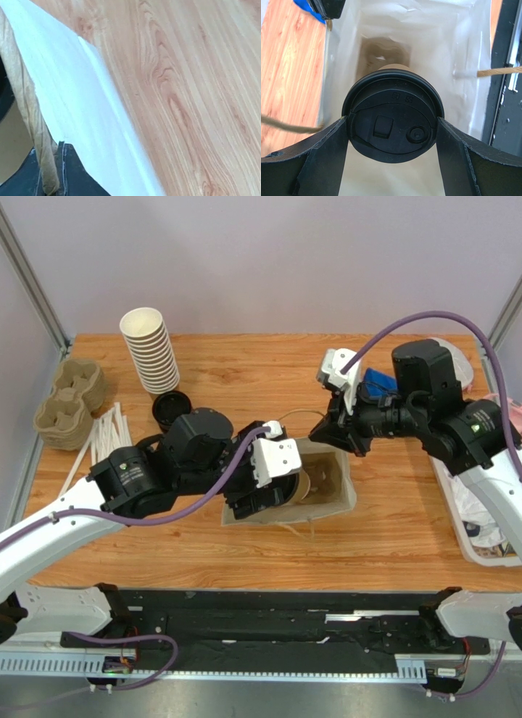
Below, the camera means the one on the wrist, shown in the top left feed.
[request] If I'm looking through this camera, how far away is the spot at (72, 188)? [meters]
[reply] ~0.091 meters
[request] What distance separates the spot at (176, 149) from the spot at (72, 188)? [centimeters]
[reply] ~42.4 centimeters
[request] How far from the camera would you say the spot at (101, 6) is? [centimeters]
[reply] ~53.7 centimeters
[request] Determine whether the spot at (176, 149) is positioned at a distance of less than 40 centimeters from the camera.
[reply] no
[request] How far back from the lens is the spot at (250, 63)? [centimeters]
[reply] ~56.8 centimeters
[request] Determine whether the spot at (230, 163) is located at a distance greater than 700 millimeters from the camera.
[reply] no
